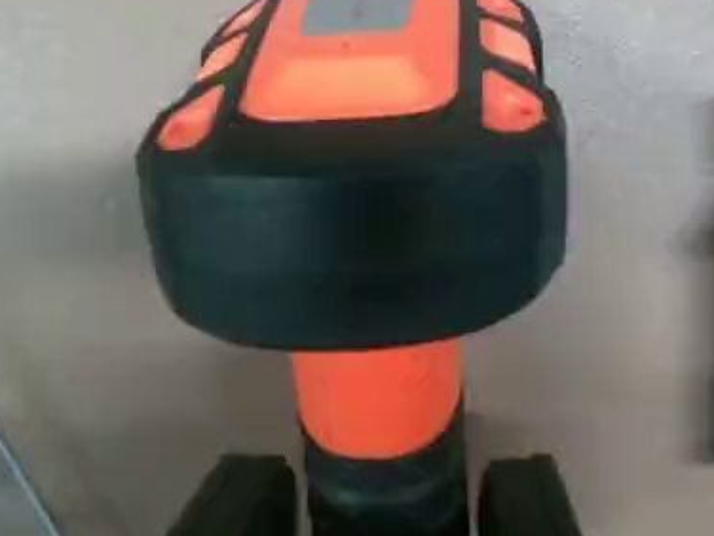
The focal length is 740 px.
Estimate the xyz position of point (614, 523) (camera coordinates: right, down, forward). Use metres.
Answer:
(0.075, 0.074, 0.207)

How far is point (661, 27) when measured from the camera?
0.176 m

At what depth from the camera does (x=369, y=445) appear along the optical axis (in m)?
0.112

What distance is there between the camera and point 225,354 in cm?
20.8

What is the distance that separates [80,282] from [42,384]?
3.3 cm

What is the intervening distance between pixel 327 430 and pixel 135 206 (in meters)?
0.110

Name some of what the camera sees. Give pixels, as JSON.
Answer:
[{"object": "barcode scanner", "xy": [365, 172]}]

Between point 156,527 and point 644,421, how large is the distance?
0.473 feet

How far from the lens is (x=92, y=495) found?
222 mm

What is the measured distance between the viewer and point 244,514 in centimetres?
12.2

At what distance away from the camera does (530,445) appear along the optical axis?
20.4cm

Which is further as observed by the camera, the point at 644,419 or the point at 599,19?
the point at 644,419

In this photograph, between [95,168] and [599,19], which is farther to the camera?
[95,168]

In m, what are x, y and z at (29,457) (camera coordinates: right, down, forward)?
(-0.093, 0.054, 0.221)

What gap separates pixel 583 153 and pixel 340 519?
0.114m

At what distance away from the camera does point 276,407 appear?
0.689ft

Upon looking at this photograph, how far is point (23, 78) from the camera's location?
19.6cm
